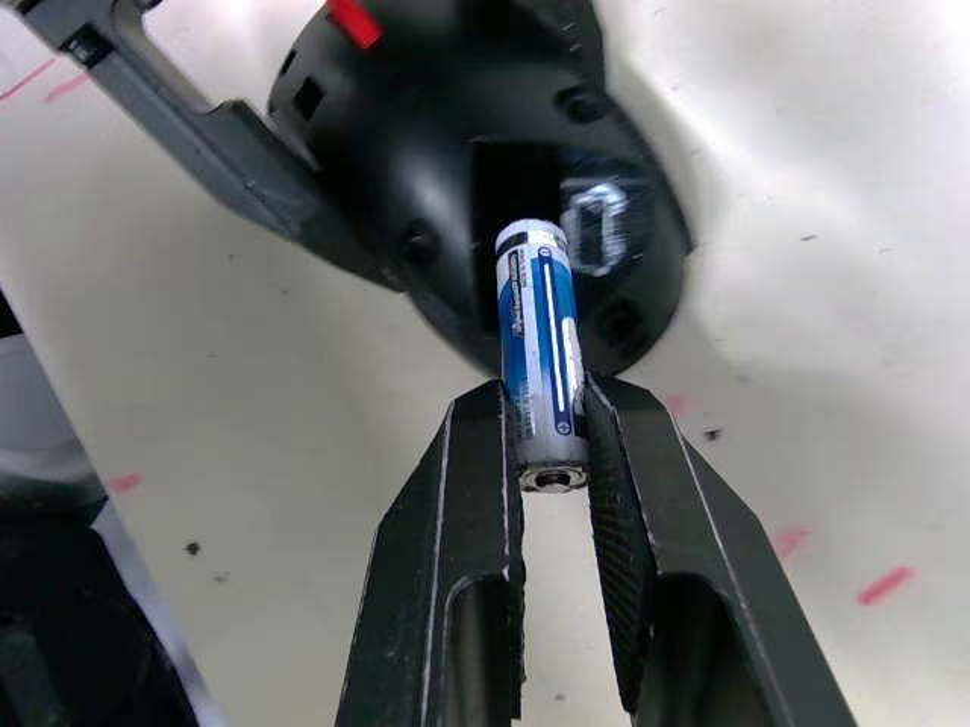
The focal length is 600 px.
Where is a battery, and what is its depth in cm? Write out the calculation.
Location: (537, 299)
Edge pixels: (502, 358), (579, 353)
Size in the image = √((579 - 502)² + (358 - 353)²) = 77 px
Actual size ≈ 1.2 cm
Distance = focal length · actual size / size in the image = 600 · 1.2 / 77 = 9.4 cm
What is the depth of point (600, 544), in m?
0.076
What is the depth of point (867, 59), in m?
0.132
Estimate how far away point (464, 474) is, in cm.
7.1
